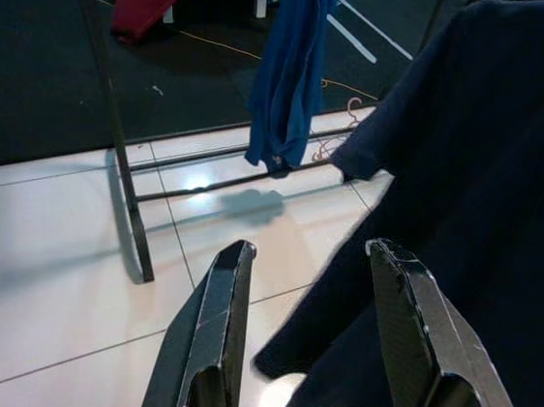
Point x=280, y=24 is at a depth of 29.4 inches.
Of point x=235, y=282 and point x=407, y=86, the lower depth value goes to point x=235, y=282.
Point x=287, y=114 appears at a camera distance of 33.2 inches.
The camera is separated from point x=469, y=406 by 2.5 inches.
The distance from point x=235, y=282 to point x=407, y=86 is 10.7 inches.
